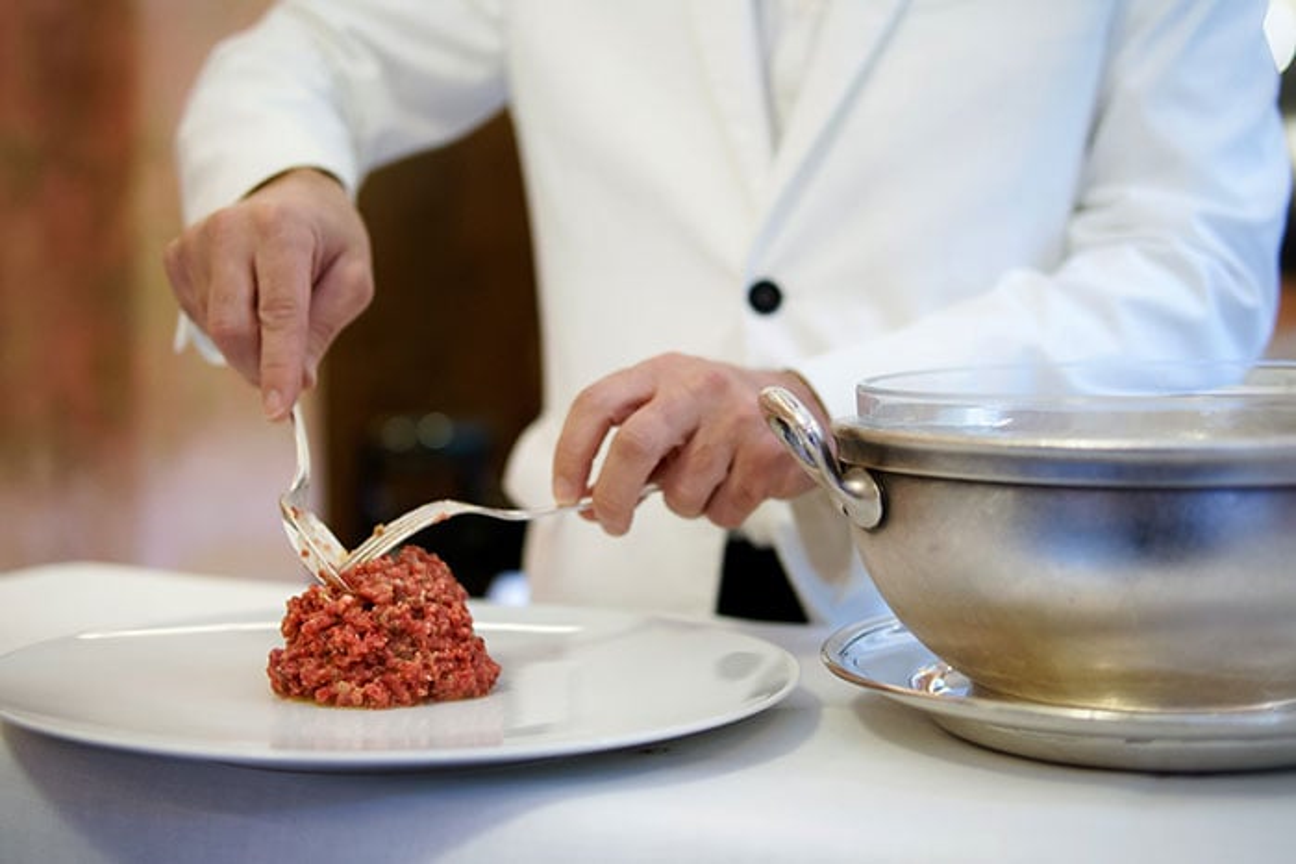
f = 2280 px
- Which lies at a shorter distance from the camera: the silver fork @ (456, 509) or the tureen handle?
(1) the tureen handle (2) the silver fork
- (1) the tureen handle
- What's the distance to the raw minced meat from the camera position?
(1) 18.3 in (2) 4.8 in (3) 9.4 in (4) 35.7 in
- (4) 35.7 in
- is pixel (841, 98) behind pixel (1072, 533) depth-wise
(1) No (2) Yes
- (2) Yes
- Say the depth of pixel (1187, 419).
(1) 17.7 in (2) 24.8 in (3) 34.7 in (4) 12.7 in
- (3) 34.7 in
- Measure how far the raw minced meat @ (384, 639) and the tureen handle @ (822, 457) are from each other.
(1) 3.1 in (2) 7.5 in (3) 11.5 in (4) 4.9 in
- (2) 7.5 in
